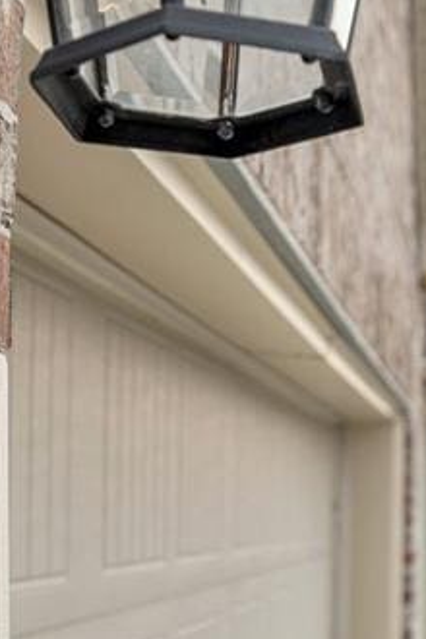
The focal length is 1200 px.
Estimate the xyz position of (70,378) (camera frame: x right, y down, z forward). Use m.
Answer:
(-0.24, 0.10, 2.03)

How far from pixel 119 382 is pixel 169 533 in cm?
47

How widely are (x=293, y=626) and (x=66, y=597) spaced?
7.15 ft

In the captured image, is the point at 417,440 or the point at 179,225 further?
the point at 417,440

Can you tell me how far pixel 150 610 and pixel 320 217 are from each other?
957 mm

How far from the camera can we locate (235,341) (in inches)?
115

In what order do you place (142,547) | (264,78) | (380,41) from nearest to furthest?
1. (264,78)
2. (142,547)
3. (380,41)

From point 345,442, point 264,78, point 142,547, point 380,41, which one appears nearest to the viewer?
point 264,78

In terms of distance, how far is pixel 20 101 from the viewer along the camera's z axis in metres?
1.30

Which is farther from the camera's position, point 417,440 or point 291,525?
point 417,440

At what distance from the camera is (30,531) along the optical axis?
1.81m

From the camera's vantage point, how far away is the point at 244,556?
10.9 ft

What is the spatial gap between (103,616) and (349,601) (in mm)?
2936

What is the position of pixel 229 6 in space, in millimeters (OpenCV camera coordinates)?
(10, -213, 855)

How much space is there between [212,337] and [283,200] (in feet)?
2.12

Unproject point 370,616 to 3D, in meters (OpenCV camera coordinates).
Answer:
(0.65, 1.22, 4.89)

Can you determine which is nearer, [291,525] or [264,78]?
[264,78]

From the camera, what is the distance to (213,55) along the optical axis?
974 mm

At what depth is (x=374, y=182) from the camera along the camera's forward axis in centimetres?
390

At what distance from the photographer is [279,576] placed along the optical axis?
3773 millimetres

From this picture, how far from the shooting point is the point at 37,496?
1.85m

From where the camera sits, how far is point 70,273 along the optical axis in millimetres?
1980

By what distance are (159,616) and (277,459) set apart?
1305 millimetres
